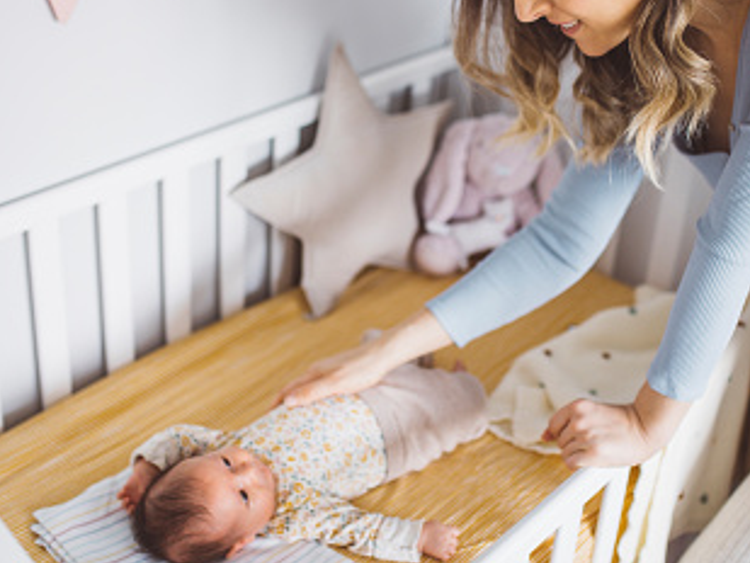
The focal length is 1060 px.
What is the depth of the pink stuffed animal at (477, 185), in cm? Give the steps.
Opposite edges: (512, 117), (417, 270)
Physical size ≈ 31.0 cm
Size in pixels = sqrt((512 - 417)^2 + (270 - 117)^2) = 180 px
Depth = focal length * physical size / size in pixels = 1060 * 31.0 / 180 = 182.6 cm
